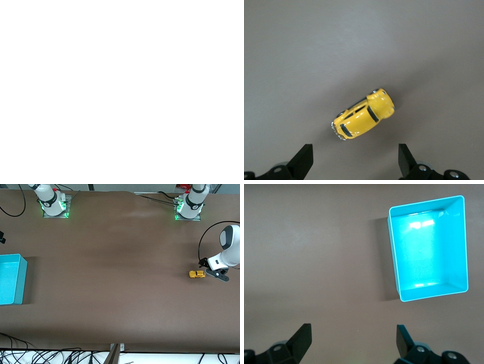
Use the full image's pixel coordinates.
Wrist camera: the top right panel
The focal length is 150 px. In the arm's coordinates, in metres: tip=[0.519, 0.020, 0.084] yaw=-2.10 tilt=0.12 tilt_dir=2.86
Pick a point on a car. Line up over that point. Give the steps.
Car: pixel (363, 114)
Spot straight below the gripper: (357, 123)
Gap right in the image ~ 0.010 m
Gap up in the image ~ 0.015 m
Image right, in the arm's axes = (cos(yaw), sin(yaw)) = (cos(-2.10), sin(-2.10)) = (-0.505, -0.863)
Image up, in the arm's axes = (-sin(yaw), cos(yaw)) = (0.863, -0.505)
Move = gap right * image right + gap up * image up = 0.010 * (-0.505, -0.863) + 0.015 * (0.863, -0.505) = (0.008, -0.016) m
Target = tip + move = (0.519, 0.020) + (0.008, -0.016) = (0.527, 0.004) m
Distance to move = sqrt(0.008**2 + (-0.016)**2) = 0.018 m
Lined up to begin with (within 0.02 m)? 0.018 < 0.02, so yes
